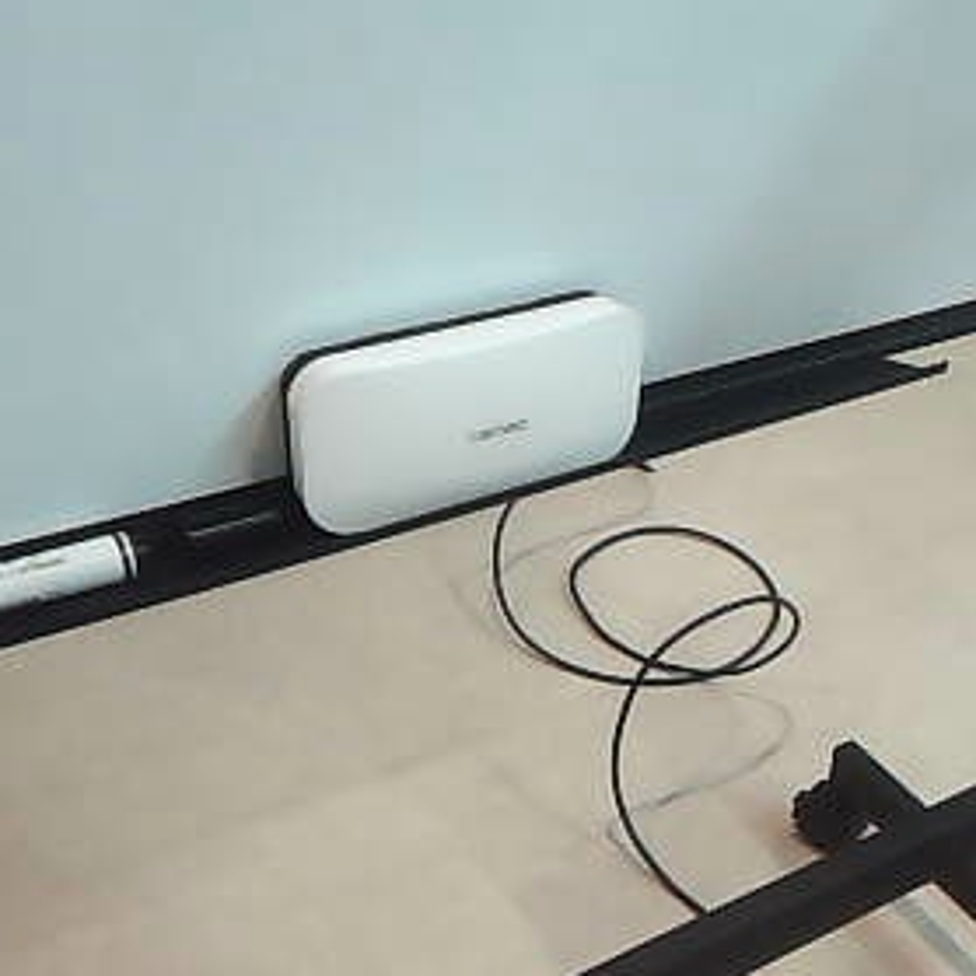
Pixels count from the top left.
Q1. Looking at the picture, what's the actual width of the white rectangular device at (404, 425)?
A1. roughly 6 centimeters

